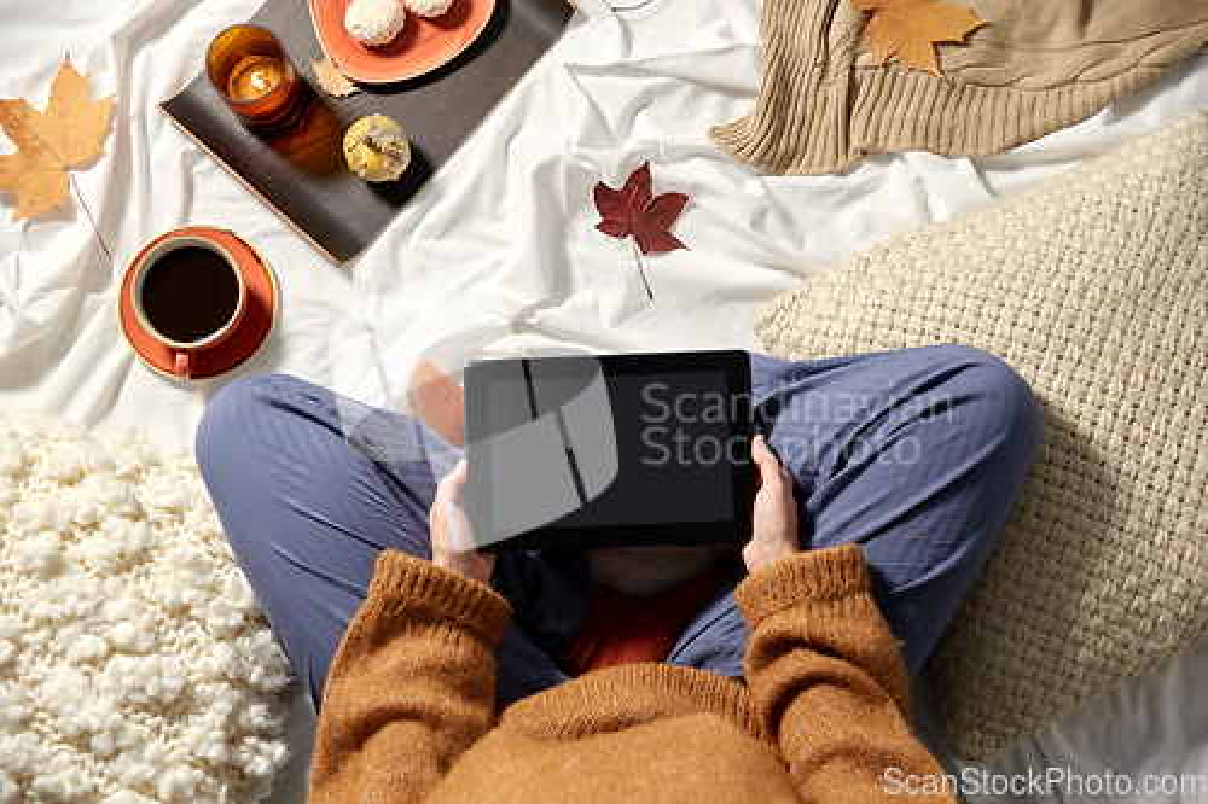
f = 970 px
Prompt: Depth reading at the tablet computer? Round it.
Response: ~0.75 m

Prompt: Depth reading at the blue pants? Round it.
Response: ~0.79 m

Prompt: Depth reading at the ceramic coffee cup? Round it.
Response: ~0.85 m

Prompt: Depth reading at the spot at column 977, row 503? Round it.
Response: ~0.74 m

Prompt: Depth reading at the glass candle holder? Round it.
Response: ~0.89 m

